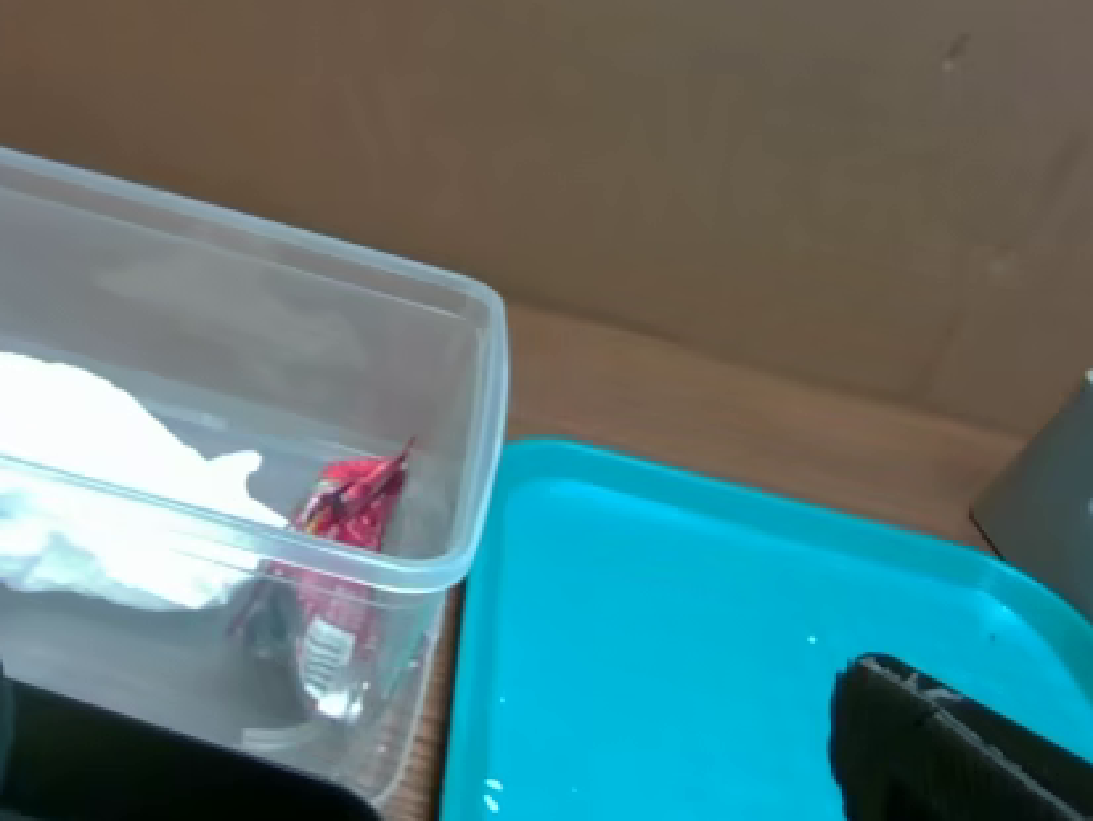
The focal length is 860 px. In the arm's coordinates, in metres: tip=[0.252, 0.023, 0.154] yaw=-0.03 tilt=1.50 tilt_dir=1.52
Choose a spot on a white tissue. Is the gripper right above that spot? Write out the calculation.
White tissue: pixel (56, 422)
Spot straight below the gripper: below the picture
Gap right in the picture ~ -0.107 m
Gap up in the picture ~ 0.200 m
Picture right, in the arm's axes = (cos(yaw), sin(yaw)) = (cos(-0.03), sin(-0.03)) = (1.000, -0.030)
Picture up, in the arm's axes = (-sin(yaw), cos(yaw)) = (0.030, 1.000)
Move = gap right * picture right + gap up * picture up = -0.107 * (1.000, -0.030) + 0.200 * (0.030, 1.000) = (-0.101, 0.203) m
Goal = tip + move = (0.252, 0.023) + (-0.101, 0.203) = (0.151, 0.226) m
Distance to move = sqrt((-0.101)**2 + 0.203**2) = 0.227 m
Lined up (within 0.02 m)? 0.227 >= 0.02, so no
